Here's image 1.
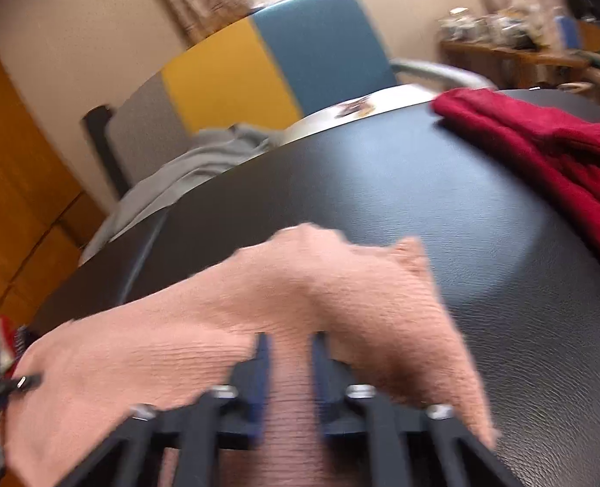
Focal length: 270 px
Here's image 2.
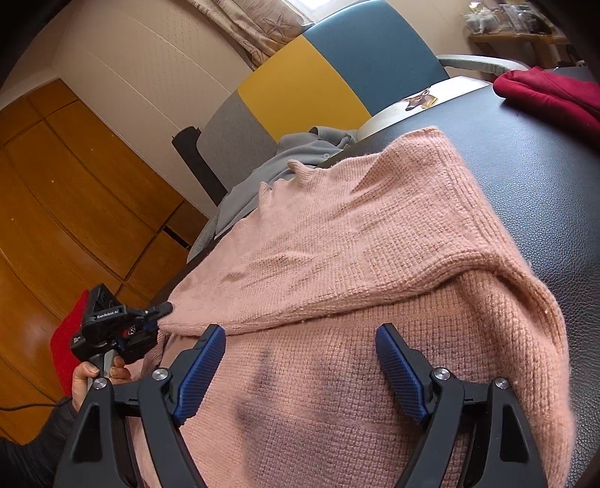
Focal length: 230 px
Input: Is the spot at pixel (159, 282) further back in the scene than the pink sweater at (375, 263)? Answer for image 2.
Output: Yes.
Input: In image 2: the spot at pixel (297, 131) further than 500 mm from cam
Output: Yes.
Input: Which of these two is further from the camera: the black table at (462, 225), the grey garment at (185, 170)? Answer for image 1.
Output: The grey garment.
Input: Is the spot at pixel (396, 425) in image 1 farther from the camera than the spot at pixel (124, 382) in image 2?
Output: No.
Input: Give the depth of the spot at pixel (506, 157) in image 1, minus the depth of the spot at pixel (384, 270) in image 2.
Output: 47 mm.
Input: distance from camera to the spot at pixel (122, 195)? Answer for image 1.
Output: 1023 mm.
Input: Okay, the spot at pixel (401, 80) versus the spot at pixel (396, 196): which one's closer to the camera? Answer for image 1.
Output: The spot at pixel (396, 196).
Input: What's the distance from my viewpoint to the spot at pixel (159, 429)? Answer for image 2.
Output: 45 mm.
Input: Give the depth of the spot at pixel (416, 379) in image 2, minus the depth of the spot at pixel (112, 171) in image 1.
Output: -902 mm.
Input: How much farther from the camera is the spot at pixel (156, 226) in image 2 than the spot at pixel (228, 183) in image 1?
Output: 810 mm.
